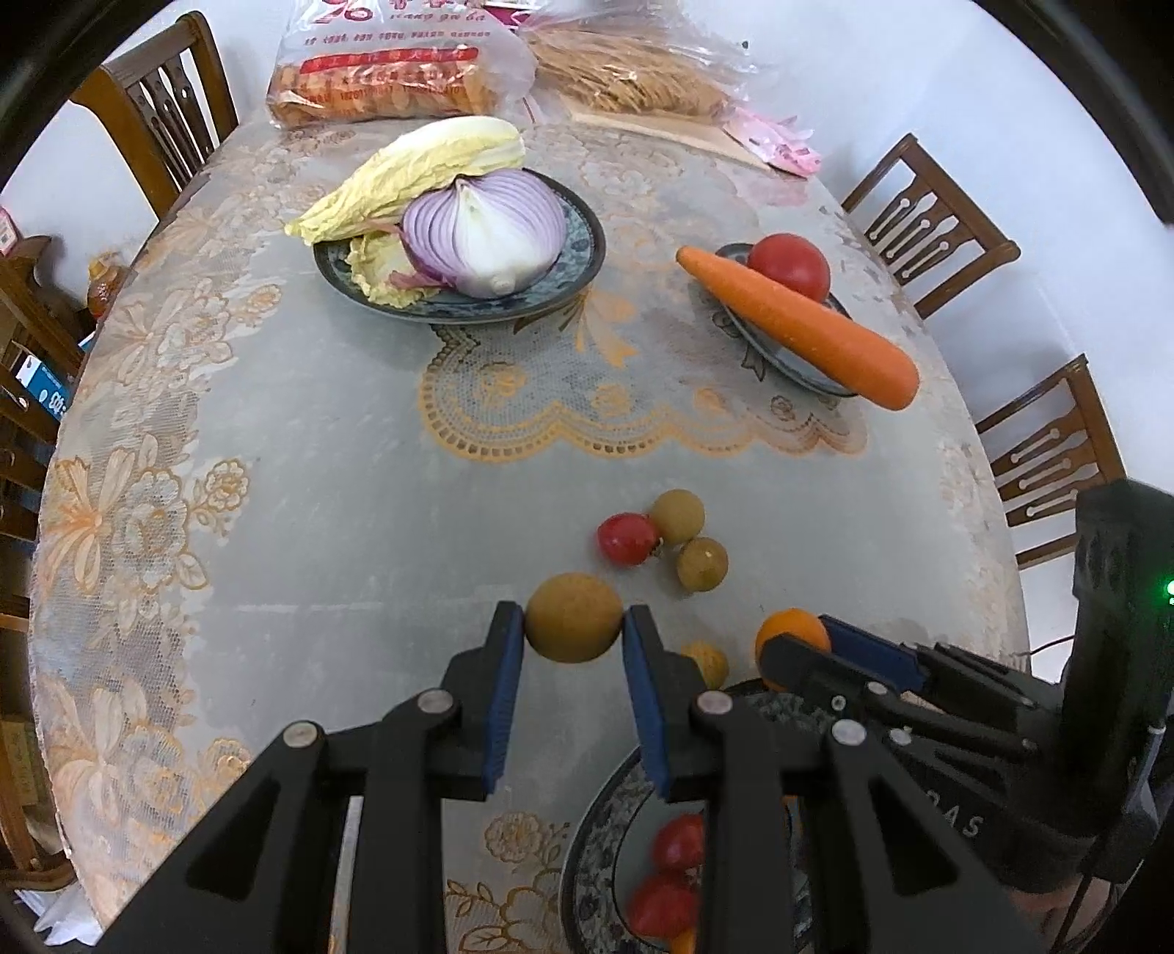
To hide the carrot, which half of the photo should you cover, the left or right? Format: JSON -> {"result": "right"}
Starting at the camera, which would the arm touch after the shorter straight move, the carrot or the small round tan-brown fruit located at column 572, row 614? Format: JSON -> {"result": "the small round tan-brown fruit"}
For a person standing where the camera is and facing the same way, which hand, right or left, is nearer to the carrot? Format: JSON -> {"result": "right"}
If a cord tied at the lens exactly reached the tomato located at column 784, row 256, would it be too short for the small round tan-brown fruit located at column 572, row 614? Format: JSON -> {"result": "no"}
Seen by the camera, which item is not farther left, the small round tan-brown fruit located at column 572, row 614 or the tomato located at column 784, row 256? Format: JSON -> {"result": "the tomato"}
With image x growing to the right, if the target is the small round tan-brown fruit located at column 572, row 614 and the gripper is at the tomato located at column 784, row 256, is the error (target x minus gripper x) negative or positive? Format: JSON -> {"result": "negative"}
